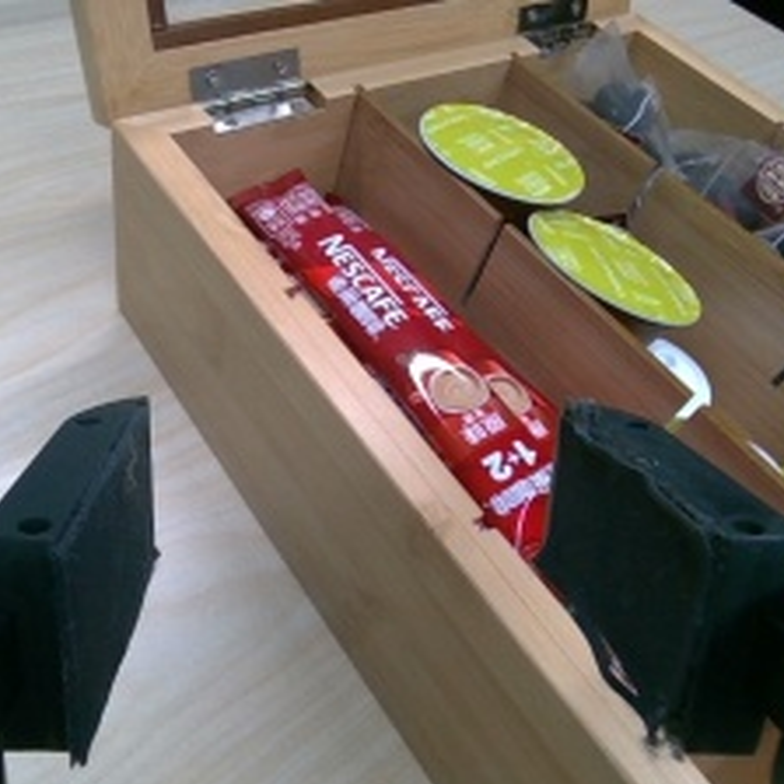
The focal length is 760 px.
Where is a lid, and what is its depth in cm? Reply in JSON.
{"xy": [614, 267], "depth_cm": 20.7}
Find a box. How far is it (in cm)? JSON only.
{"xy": [453, 628], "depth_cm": 15.3}
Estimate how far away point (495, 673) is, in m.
0.15
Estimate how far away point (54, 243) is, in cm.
28.5
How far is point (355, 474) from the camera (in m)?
0.17
